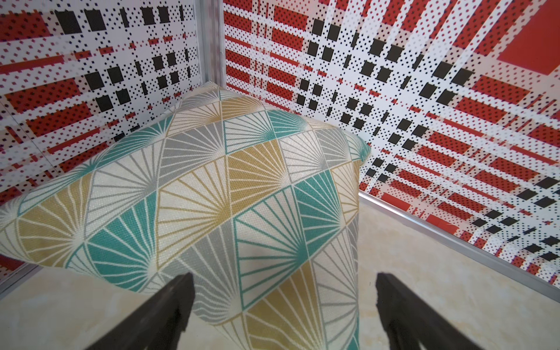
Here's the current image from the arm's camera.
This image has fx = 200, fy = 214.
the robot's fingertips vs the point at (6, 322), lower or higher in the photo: Higher.
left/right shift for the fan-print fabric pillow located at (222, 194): Left 6 cm.
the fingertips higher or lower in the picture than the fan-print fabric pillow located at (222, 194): Lower.
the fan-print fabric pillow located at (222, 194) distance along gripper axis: 10 cm.
